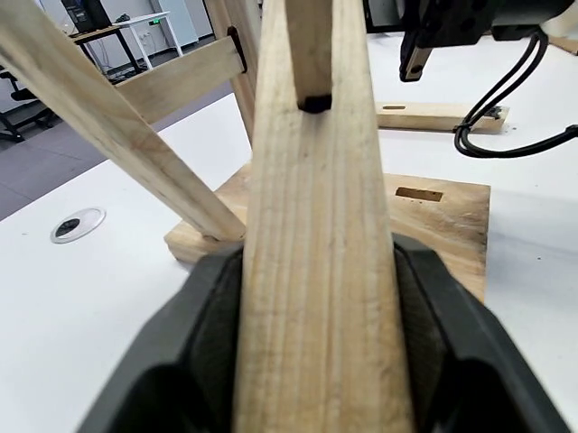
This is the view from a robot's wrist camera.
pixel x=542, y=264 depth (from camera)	20 centimetres
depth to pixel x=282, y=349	7 centimetres
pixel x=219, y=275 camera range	7 centimetres
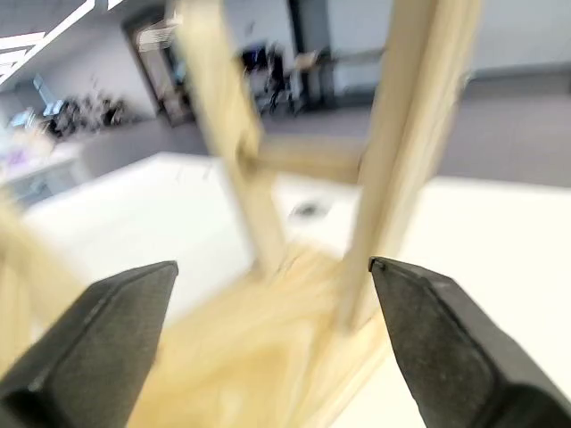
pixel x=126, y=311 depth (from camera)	7 centimetres
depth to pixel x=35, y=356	5 centimetres
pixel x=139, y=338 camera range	8 centimetres
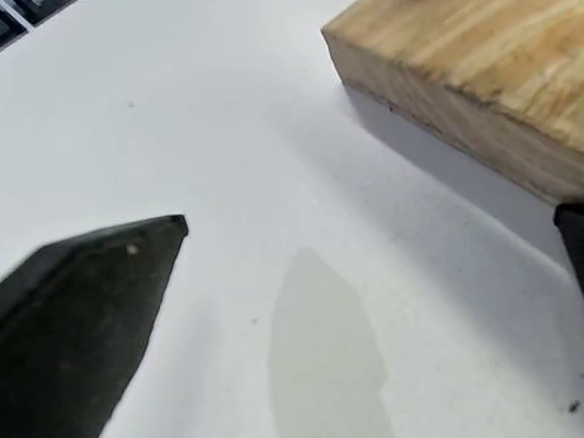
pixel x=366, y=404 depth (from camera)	9 centimetres
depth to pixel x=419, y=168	12 centimetres
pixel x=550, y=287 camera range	8 centimetres
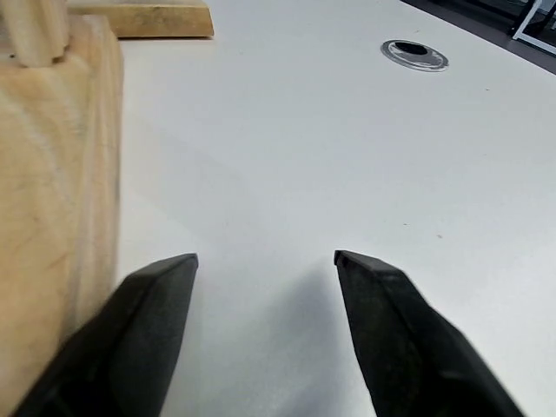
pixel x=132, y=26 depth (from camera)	22 centimetres
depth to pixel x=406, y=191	15 centimetres
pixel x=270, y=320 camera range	10 centimetres
